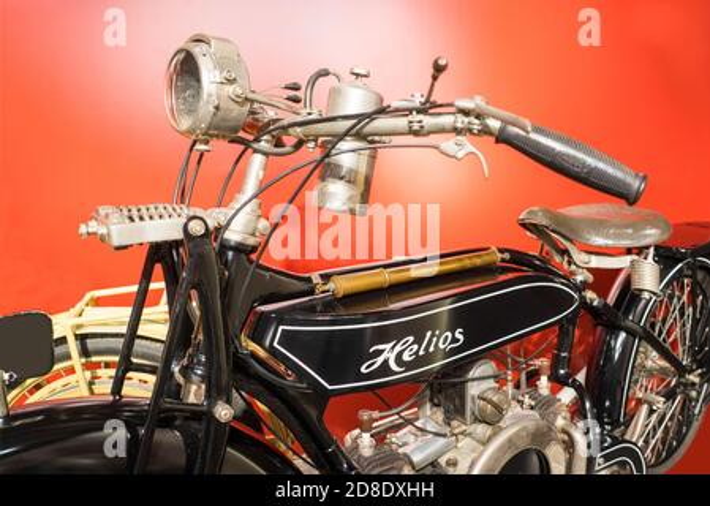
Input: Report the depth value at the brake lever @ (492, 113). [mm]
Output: around 984 mm
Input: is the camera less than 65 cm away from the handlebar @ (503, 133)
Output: no
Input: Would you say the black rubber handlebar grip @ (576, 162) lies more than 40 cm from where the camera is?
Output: yes
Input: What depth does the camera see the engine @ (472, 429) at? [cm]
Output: around 131.4 cm
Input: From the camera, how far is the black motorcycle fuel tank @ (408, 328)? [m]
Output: around 1.153 m
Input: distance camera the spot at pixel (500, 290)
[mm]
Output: around 1257 mm
